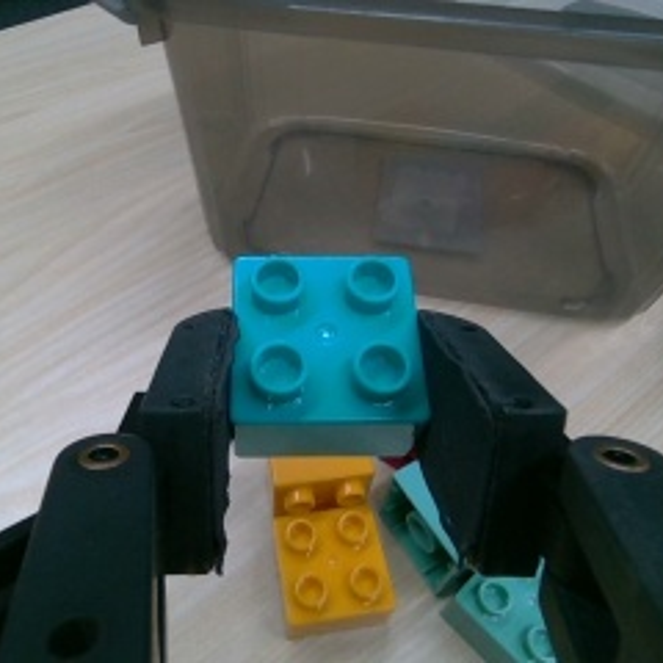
Query: will need to grip the yellow brick seen at (332, 562), how wide is it
No need to be exact. Tell me briefly.
Result: About 31 millimetres across.
Query: From this vantage point, how far off is the yellow brick seen at (332, 562)? No need to be exact. Tell me briefly.
Result: Maybe 177 millimetres.
